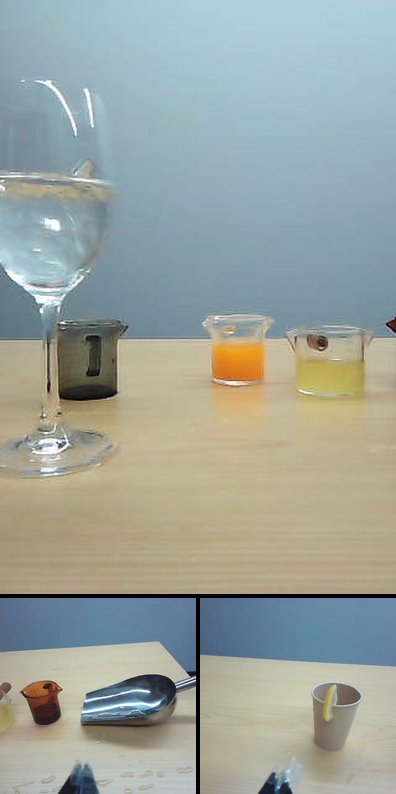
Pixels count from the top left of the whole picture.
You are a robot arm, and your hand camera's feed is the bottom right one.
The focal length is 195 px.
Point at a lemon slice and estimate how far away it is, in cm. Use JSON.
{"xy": [329, 703], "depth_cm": 24.0}
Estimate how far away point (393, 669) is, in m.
0.650
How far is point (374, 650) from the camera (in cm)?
65.8
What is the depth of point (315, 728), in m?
0.312
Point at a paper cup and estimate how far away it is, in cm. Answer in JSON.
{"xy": [335, 717], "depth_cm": 27.1}
